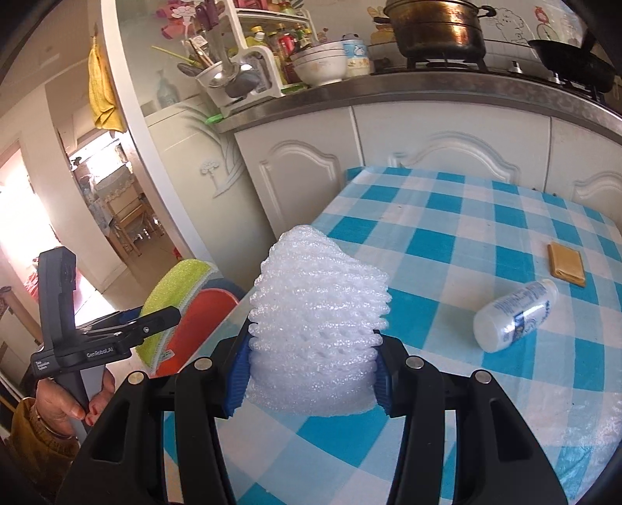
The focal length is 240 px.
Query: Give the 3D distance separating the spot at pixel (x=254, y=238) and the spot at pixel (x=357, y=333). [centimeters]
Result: 88.3 centimeters
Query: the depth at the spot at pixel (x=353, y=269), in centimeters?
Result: 11.1 centimeters
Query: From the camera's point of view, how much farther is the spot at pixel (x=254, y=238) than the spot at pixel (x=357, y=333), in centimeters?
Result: 84.0 centimeters
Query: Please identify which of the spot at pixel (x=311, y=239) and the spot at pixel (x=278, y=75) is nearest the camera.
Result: the spot at pixel (x=311, y=239)
